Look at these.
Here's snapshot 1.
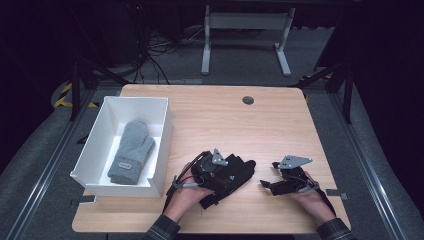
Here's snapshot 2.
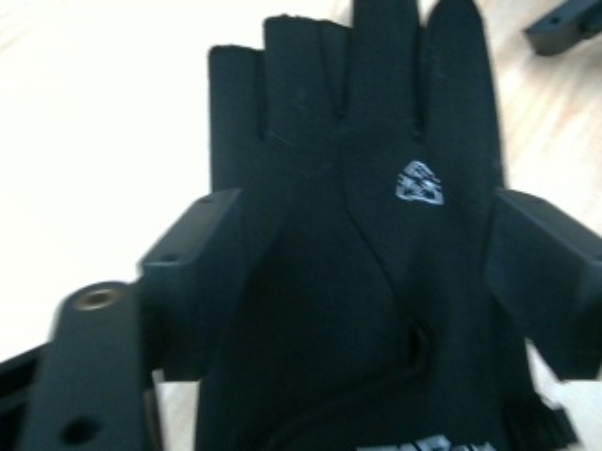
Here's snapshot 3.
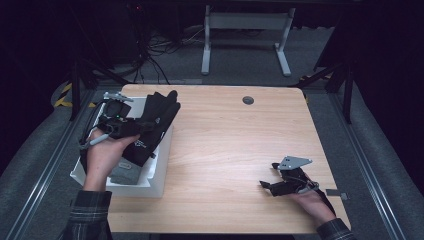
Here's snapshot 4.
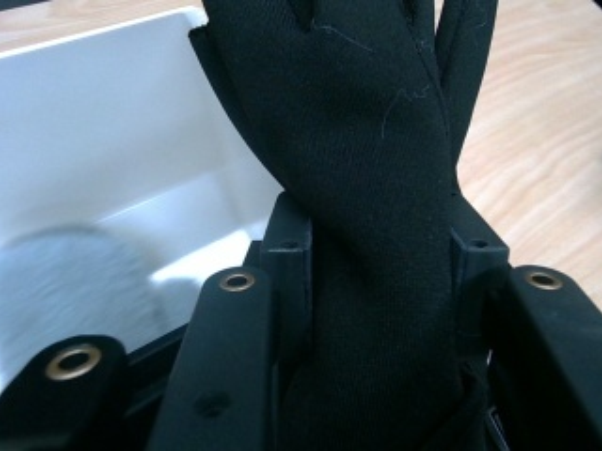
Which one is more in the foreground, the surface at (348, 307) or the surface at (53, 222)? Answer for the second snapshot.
surface at (348, 307)
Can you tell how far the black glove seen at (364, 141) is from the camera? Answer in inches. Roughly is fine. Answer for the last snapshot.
3
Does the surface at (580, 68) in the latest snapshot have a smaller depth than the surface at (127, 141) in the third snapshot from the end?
no
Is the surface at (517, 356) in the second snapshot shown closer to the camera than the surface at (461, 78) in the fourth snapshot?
no
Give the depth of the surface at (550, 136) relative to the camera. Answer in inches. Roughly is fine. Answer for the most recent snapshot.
16
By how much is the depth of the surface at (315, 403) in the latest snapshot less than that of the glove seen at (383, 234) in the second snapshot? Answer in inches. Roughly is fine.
2
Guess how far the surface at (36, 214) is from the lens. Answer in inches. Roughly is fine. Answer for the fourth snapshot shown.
11
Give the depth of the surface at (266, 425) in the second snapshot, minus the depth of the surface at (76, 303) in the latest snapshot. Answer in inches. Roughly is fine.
-5
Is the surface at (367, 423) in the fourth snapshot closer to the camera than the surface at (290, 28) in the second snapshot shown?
yes
